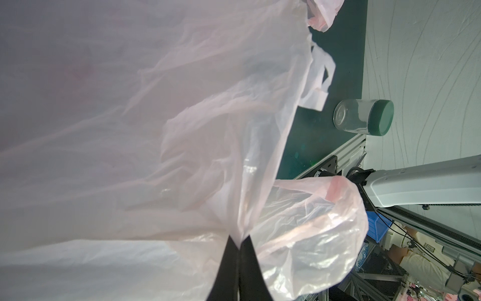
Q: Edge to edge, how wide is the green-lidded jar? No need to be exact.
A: 8 centimetres
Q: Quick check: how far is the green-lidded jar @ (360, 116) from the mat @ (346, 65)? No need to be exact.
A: 15 centimetres
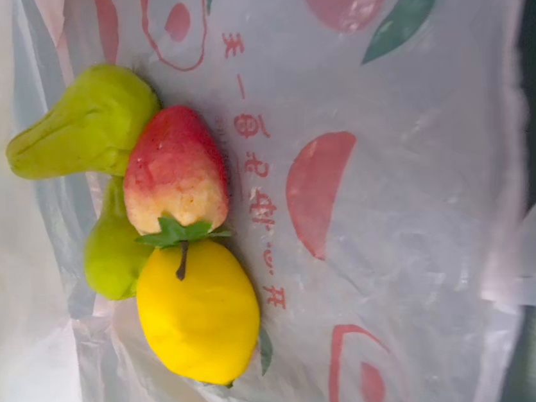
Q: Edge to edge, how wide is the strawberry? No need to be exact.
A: 5 centimetres
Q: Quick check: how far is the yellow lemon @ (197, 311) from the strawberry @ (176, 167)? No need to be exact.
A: 7 centimetres
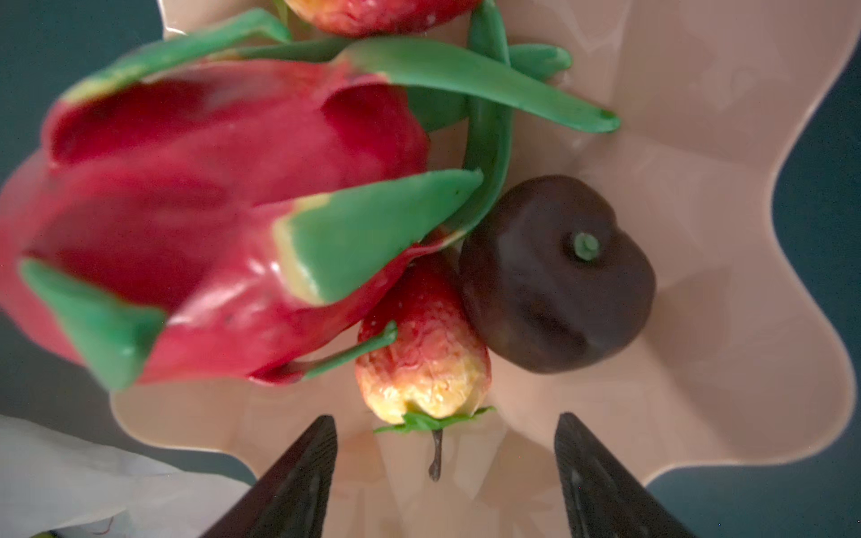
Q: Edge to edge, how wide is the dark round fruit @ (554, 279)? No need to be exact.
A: 5 centimetres
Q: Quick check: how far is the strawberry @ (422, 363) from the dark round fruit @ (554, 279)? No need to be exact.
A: 5 centimetres
